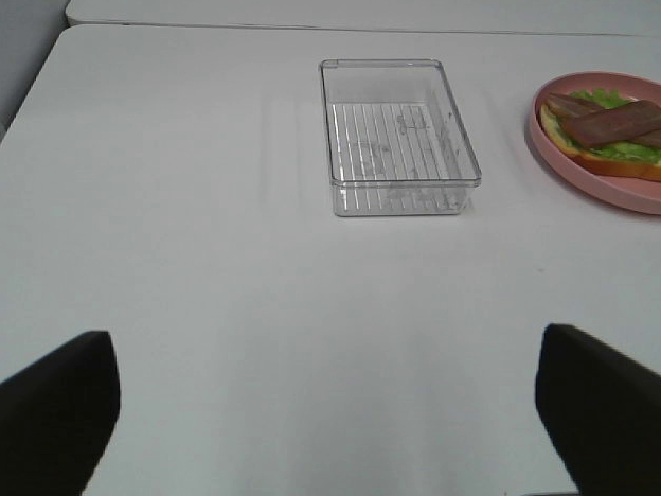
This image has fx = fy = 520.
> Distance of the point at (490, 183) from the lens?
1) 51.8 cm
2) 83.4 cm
1)
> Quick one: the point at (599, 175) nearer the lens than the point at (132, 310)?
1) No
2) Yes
1)
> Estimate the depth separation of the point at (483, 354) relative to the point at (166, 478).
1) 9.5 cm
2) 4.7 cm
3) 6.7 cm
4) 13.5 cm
3)
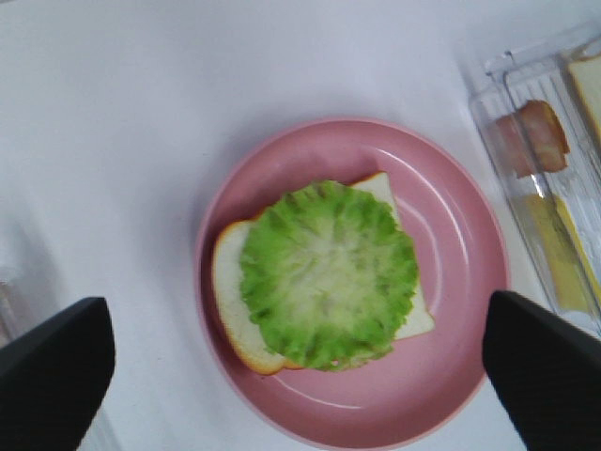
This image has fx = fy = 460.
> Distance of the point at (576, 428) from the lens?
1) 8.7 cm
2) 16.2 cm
1)
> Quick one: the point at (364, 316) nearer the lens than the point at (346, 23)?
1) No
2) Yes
2)
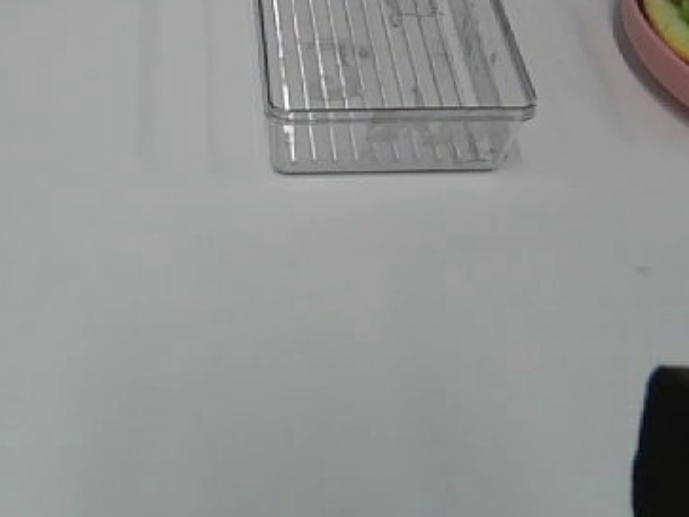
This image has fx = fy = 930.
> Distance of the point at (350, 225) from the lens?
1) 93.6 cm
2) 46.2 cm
2)
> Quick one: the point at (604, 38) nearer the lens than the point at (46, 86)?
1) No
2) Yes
1)
